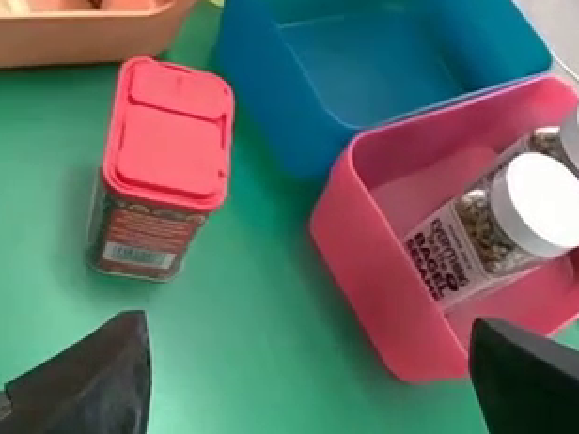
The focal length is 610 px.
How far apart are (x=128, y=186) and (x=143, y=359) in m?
0.132

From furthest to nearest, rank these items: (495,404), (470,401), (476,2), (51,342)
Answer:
(476,2), (470,401), (51,342), (495,404)

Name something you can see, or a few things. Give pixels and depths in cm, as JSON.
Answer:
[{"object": "red-lidded tin", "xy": [155, 162], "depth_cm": 22.8}]

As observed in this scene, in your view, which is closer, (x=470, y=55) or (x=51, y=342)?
(x=51, y=342)

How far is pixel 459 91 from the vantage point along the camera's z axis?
0.442m

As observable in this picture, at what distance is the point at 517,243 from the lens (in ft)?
0.856

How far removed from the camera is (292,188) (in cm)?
35.4

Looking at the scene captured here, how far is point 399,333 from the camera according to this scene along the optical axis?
30.3 cm

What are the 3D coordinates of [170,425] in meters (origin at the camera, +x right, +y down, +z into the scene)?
(-0.054, 0.094, 0.269)

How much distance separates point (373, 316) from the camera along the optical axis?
0.319m

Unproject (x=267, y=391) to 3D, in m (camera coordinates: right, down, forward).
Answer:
(-0.011, 0.085, 0.293)

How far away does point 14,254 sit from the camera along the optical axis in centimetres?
27.6

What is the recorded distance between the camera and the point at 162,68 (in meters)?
0.249

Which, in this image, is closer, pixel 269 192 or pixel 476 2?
pixel 269 192

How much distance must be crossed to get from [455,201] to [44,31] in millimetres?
210

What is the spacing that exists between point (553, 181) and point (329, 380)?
14.1 centimetres

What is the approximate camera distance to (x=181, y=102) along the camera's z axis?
0.245m

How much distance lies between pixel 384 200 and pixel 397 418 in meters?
0.126
